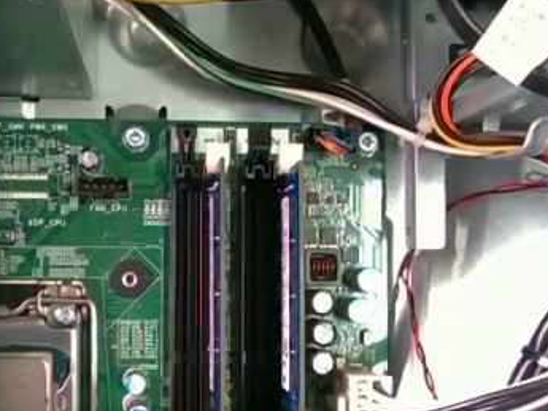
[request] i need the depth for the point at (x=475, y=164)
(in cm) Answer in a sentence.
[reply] The point at (x=475, y=164) sits 22.8 cm from the camera.
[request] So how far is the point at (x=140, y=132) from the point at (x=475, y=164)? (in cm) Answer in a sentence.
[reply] The estimated distance from the point at (x=475, y=164) to the point at (x=140, y=132) is 11.5 cm.
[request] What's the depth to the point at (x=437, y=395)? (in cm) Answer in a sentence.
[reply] The point at (x=437, y=395) is at a depth of 21.4 cm.
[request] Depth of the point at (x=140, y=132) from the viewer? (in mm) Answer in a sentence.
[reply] The point at (x=140, y=132) is at a depth of 192 mm.
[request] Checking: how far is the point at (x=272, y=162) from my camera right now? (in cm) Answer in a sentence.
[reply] In this image, the depth of the point at (x=272, y=162) is roughly 18.7 cm.
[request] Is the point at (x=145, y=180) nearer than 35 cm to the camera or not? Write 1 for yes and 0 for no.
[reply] 1
